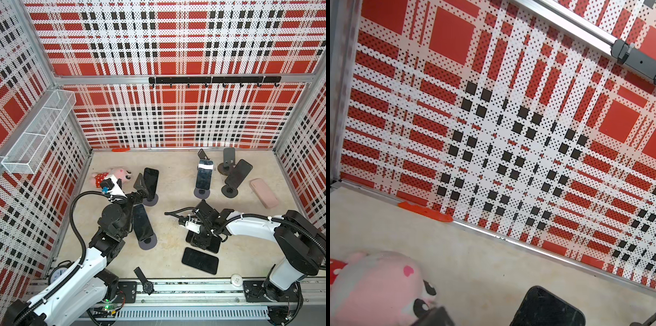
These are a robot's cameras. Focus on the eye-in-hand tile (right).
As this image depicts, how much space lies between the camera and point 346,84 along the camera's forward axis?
59.0cm

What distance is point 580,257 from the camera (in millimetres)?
654

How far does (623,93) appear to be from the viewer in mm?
484

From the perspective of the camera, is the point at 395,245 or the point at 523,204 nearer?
the point at 395,245

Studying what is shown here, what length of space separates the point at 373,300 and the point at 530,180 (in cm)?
36.5

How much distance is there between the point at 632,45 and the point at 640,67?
1.60 inches

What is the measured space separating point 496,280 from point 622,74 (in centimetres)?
45.6

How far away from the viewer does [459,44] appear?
0.53 metres

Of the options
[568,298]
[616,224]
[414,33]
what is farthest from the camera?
[616,224]

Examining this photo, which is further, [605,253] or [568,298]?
[605,253]

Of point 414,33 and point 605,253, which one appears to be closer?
point 414,33

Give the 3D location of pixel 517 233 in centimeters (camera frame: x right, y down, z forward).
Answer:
(6.8, 17.3, 66.4)

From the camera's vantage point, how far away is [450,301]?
0.44 metres

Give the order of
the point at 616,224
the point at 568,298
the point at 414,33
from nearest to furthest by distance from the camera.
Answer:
the point at 568,298, the point at 414,33, the point at 616,224

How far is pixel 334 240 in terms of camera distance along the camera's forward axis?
497 millimetres

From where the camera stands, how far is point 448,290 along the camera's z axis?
458mm

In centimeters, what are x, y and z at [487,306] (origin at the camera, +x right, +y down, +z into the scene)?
(-0.7, 23.0, 44.5)

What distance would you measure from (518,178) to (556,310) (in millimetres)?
367

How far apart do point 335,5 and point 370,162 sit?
0.28 meters

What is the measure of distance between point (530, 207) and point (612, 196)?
20.8cm

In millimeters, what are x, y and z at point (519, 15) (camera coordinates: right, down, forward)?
(53, -253, 485)

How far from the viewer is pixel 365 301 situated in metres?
0.33

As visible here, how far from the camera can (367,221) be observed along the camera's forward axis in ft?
1.81
